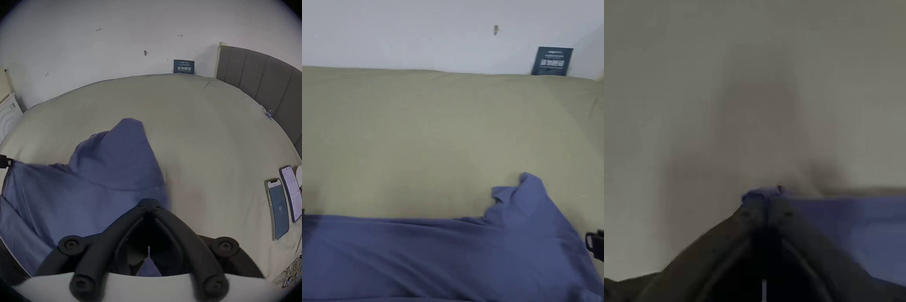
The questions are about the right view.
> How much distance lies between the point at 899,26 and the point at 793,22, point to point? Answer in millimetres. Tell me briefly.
100 millimetres or so.
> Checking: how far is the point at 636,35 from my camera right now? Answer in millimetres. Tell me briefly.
About 186 millimetres.
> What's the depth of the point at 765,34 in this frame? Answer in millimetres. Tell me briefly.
The camera is 178 millimetres from the point at 765,34.
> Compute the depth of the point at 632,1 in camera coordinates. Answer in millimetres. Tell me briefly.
Around 199 millimetres.
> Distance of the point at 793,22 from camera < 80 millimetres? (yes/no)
no
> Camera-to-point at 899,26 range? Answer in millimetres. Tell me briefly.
Depth: 176 millimetres.
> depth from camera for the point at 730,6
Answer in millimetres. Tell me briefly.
Somewhere near 190 millimetres.
